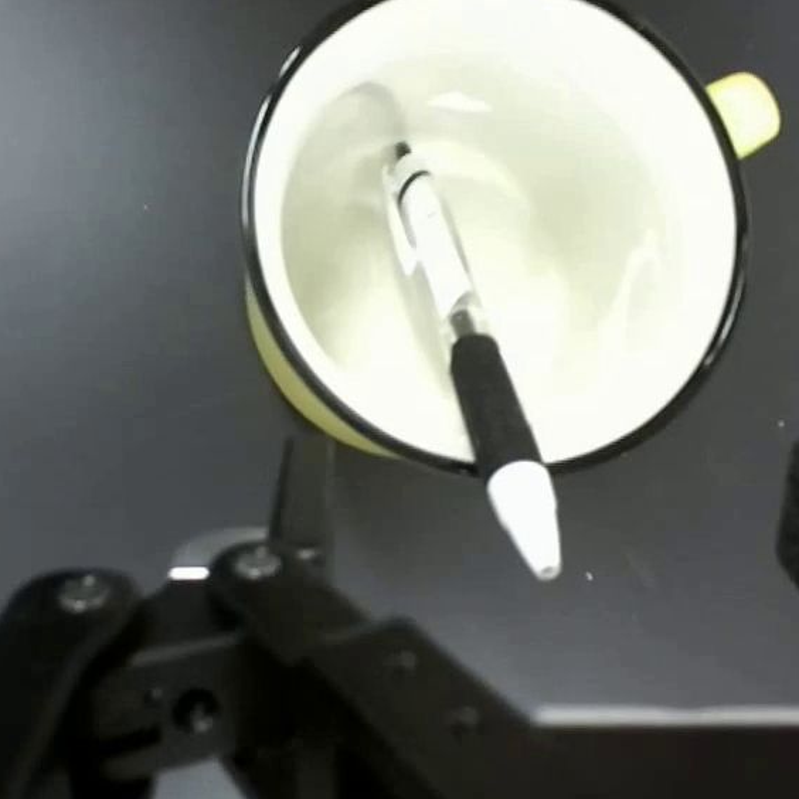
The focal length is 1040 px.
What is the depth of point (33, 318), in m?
0.258
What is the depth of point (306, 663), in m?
0.097
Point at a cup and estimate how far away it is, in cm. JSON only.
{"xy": [581, 143], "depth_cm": 19.8}
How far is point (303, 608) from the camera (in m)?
0.110
